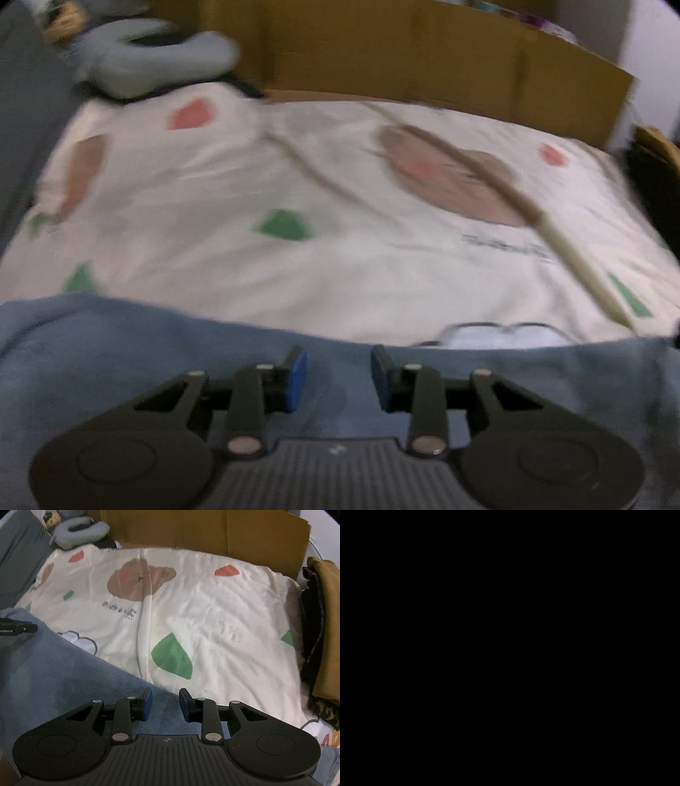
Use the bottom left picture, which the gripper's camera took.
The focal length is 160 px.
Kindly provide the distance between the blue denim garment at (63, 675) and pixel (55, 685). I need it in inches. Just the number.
0.9
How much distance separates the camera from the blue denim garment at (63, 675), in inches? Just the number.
8.4
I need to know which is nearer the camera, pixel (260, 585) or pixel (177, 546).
pixel (260, 585)
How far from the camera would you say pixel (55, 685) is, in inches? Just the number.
8.1
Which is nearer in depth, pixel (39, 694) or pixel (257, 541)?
pixel (39, 694)
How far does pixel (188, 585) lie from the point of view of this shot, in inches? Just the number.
12.8
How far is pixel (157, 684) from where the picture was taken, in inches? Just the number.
8.0
